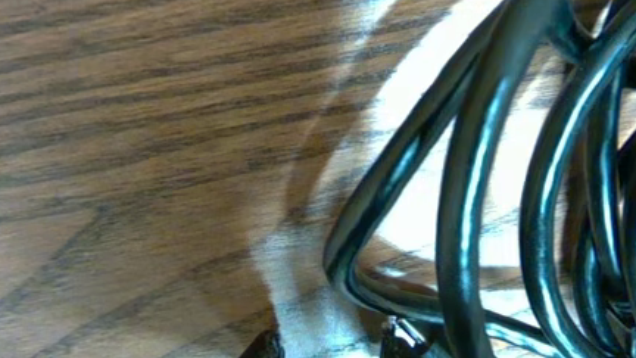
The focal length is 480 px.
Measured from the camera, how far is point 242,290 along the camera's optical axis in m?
0.091

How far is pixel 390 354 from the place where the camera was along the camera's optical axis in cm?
8.3

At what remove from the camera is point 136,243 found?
0.281 ft

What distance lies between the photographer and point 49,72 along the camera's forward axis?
7.3 centimetres

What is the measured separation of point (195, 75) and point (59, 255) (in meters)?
0.041

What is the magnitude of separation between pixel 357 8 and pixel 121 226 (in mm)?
54

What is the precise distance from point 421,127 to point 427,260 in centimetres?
2.8

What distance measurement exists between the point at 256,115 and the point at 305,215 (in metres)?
0.020

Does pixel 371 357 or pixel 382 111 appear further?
pixel 371 357

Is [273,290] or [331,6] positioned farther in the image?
[273,290]

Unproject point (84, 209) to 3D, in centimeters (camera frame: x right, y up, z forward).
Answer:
(-4.0, -0.5, 8.3)

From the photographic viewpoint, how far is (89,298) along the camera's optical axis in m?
0.090

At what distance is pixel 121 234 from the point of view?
0.279 feet

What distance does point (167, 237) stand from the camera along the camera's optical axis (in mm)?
86

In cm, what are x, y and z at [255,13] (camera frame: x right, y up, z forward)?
(-0.9, 2.4, 7.1)

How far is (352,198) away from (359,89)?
0.062 ft

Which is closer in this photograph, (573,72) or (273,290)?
(573,72)

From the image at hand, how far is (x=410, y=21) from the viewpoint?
7.3 cm

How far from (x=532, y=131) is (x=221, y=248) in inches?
2.31

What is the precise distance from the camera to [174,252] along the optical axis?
8.7 cm

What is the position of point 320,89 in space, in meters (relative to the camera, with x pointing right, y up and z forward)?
(0.000, 0.014, 0.077)
